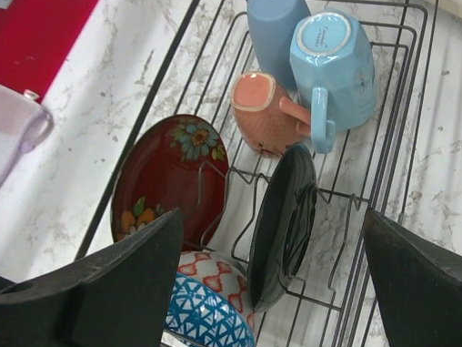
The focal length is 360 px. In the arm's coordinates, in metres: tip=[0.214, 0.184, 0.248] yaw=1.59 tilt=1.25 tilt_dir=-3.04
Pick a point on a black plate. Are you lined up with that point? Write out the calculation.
Black plate: pixel (285, 219)
Where the gripper would land, going straight down: (331, 273)
Error right in the picture ≈ -0.019 m
Error up in the picture ≈ 0.028 m
Picture right, in the arm's axes = (cos(yaw), sin(yaw)) = (cos(1.59), sin(1.59)) = (-0.019, 1.000)
Picture up, in the arm's axes = (-sin(yaw), cos(yaw)) = (-1.000, -0.019)
Move = error right · picture right + error up · picture up = -0.019 · (-0.019, 1.000) + 0.028 · (-1.000, -0.019) = (-0.028, -0.020) m
Goal = tip + move = (0.214, 0.184) + (-0.028, -0.020) = (0.186, 0.164) m
Distance to move = √((-0.028)² + (-0.020)²) = 0.034 m
Lined up (within 0.02 m)? 0.034 ≥ 0.02, so no
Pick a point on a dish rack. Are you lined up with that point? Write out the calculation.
Dish rack: pixel (313, 337)
Where the gripper would land, going straight down: (331, 273)
Error right in the picture ≈ -0.021 m
Error up in the picture ≈ -0.061 m
Picture right, in the arm's axes = (cos(yaw), sin(yaw)) = (cos(1.59), sin(1.59)) = (-0.019, 1.000)
Picture up, in the arm's axes = (-sin(yaw), cos(yaw)) = (-1.000, -0.019)
Move = error right · picture right + error up · picture up = -0.021 · (-0.019, 1.000) + (-0.061) · (-1.000, -0.019) = (0.061, -0.020) m
Goal = tip + move = (0.214, 0.184) + (0.061, -0.020) = (0.275, 0.164) m
Distance to move = √(0.061² + (-0.020)²) = 0.064 m
Lined up (within 0.02 m)? 0.064 ≥ 0.02, so no
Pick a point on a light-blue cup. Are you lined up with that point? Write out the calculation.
Light-blue cup: pixel (331, 57)
Where the gripper would land, going straight down: (331, 273)
Error right in the picture ≈ 0.025 m
Error up in the picture ≈ 0.162 m
Picture right, in the arm's axes = (cos(yaw), sin(yaw)) = (cos(1.59), sin(1.59)) = (-0.019, 1.000)
Picture up, in the arm's axes = (-sin(yaw), cos(yaw)) = (-1.000, -0.019)
Move = error right · picture right + error up · picture up = 0.025 · (-0.019, 1.000) + 0.162 · (-1.000, -0.019) = (-0.162, 0.022) m
Goal = tip + move = (0.214, 0.184) + (-0.162, 0.022) = (0.052, 0.206) m
Distance to move = √((-0.162)² + 0.022²) = 0.163 m
Lined up (within 0.02 m)? 0.163 ≥ 0.02, so no
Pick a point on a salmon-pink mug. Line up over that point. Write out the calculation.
Salmon-pink mug: pixel (273, 123)
Where the gripper would land, going straight down: (331, 273)
Error right in the picture ≈ -0.037 m
Error up in the picture ≈ 0.132 m
Picture right, in the arm's axes = (cos(yaw), sin(yaw)) = (cos(1.59), sin(1.59)) = (-0.019, 1.000)
Picture up, in the arm's axes = (-sin(yaw), cos(yaw)) = (-1.000, -0.019)
Move = error right · picture right + error up · picture up = -0.037 · (-0.019, 1.000) + 0.132 · (-1.000, -0.019) = (-0.131, -0.040) m
Goal = tip + move = (0.214, 0.184) + (-0.131, -0.040) = (0.083, 0.144) m
Distance to move = √((-0.131)² + (-0.040)²) = 0.137 m
Lined up to begin with (within 0.02 m)? 0.137 ≥ 0.02, so no
